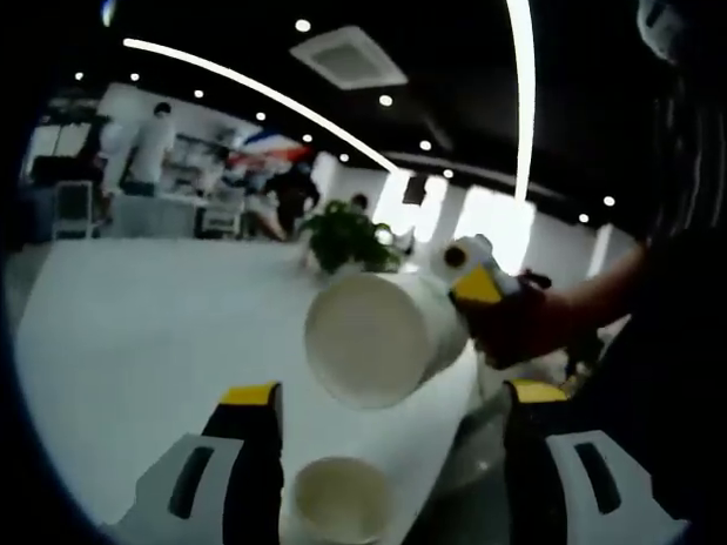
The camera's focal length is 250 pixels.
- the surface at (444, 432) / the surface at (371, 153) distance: 565.6 cm
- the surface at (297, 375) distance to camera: 38.2 cm
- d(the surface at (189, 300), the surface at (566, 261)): 596.3 cm
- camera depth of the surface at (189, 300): 48.0 cm
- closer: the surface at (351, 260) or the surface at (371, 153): the surface at (351, 260)
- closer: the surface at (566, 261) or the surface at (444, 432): the surface at (444, 432)
